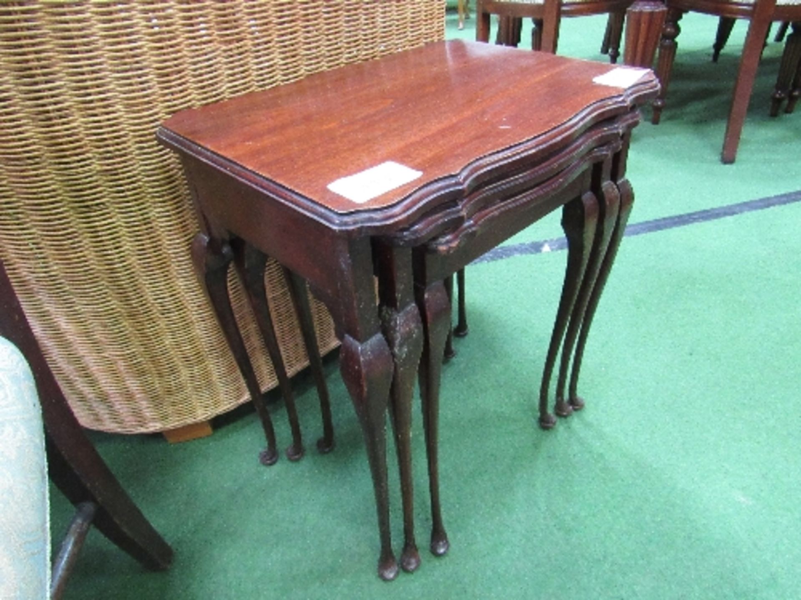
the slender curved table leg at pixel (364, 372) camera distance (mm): 973
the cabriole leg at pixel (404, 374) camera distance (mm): 1018
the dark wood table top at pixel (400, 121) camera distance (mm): 1074
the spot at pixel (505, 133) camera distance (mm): 1021
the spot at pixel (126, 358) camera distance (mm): 1425
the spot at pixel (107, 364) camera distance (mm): 1430
